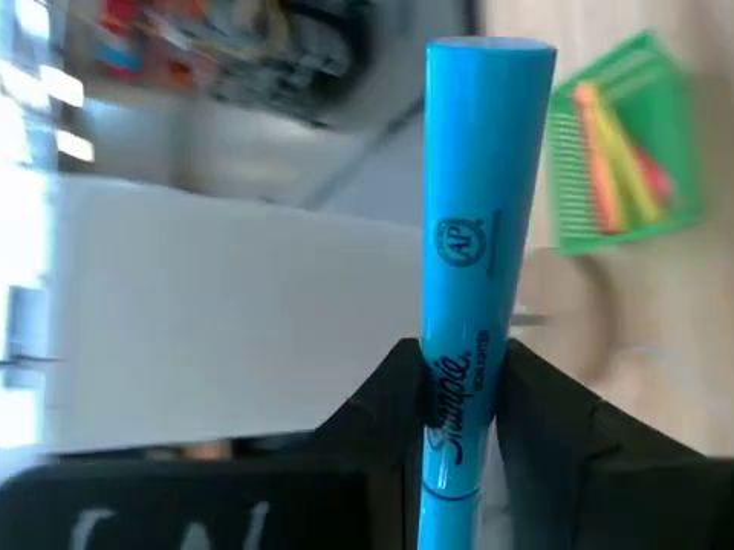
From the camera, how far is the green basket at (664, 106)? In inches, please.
13.5 in
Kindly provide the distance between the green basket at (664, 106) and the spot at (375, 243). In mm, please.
235 mm
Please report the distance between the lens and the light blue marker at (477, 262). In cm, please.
7.7 cm
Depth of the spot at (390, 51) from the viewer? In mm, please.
2980 mm
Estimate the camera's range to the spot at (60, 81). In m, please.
3.459 m
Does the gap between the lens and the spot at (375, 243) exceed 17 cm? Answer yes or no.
yes
